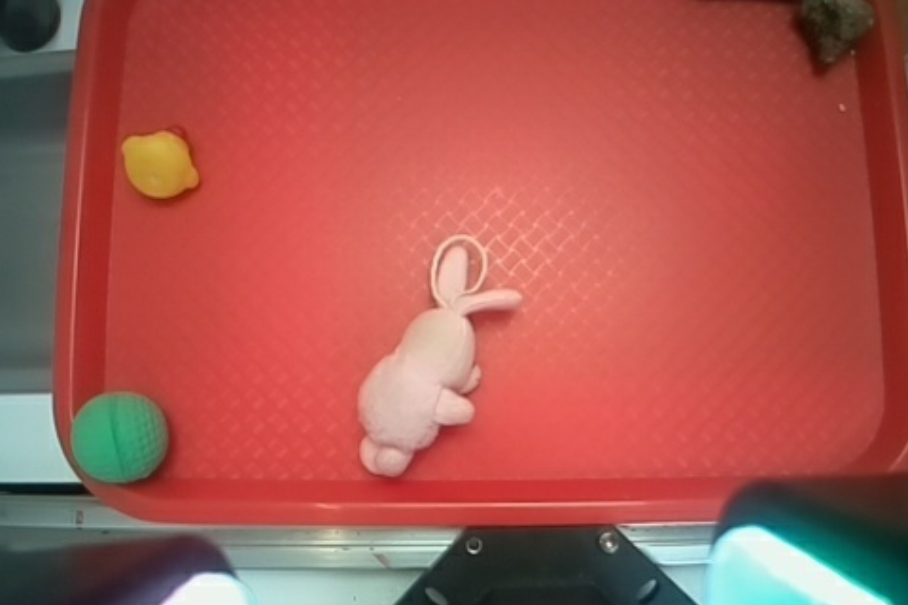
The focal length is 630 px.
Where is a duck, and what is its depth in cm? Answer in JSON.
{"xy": [161, 165], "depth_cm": 29.7}
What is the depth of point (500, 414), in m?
0.303
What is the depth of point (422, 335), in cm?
28.1
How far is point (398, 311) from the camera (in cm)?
30.7
